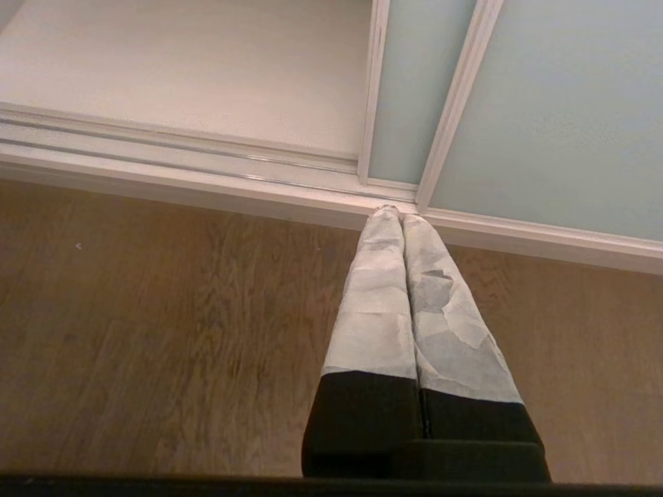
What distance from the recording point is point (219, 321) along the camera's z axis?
71.4cm

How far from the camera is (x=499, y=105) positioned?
0.508 meters

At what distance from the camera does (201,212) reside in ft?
2.624

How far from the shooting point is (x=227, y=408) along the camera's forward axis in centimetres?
65.7

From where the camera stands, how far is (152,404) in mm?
659

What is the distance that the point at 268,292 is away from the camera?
73.7 cm

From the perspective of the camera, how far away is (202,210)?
80.1 centimetres

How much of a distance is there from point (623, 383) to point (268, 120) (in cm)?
73.8

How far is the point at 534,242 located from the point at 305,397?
1.491 ft

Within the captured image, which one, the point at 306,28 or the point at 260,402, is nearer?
the point at 260,402

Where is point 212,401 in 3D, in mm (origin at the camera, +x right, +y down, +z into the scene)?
(-175, 225, 662)

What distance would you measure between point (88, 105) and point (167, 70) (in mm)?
151

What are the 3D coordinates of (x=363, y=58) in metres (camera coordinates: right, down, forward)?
(0.062, -0.371, 0.863)

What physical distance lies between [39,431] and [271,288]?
1.243 feet

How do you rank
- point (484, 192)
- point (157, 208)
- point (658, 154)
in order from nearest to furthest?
point (658, 154), point (484, 192), point (157, 208)

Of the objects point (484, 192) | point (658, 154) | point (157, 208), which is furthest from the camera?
point (157, 208)

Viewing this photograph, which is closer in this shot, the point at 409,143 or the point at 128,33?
the point at 409,143

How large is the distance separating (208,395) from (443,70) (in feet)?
1.809

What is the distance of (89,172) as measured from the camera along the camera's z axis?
0.770m

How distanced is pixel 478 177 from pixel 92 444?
663 mm

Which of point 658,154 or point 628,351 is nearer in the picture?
point 658,154

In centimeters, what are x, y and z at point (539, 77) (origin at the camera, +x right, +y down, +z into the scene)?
(22.4, -18.5, 46.6)

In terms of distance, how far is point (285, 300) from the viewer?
731 mm
